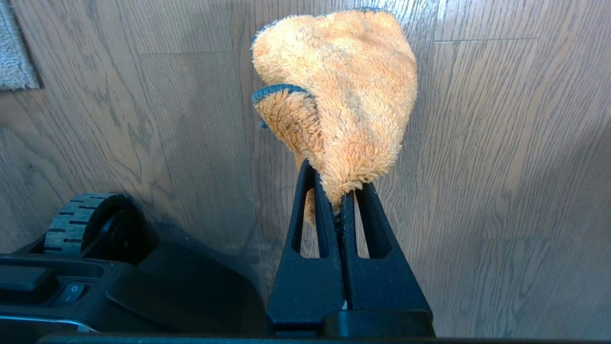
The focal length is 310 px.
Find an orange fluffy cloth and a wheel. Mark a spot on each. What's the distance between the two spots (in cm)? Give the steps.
Orange fluffy cloth: pixel (334, 60), depth ≈ 16.6 cm
Wheel: pixel (77, 226), depth ≈ 40.3 cm
Offset in the image plane ≈ 34.3 cm
Depth offset = 40.3 - 16.6 = 23.7 cm
Straight-line distance = sqrt(offset in the image plane^2 + depth offset^2) = sqrt(34.3^2 + 23.7^2) = 41.7 cm
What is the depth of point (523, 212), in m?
0.490
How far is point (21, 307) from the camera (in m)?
0.304
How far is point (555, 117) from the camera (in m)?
0.418
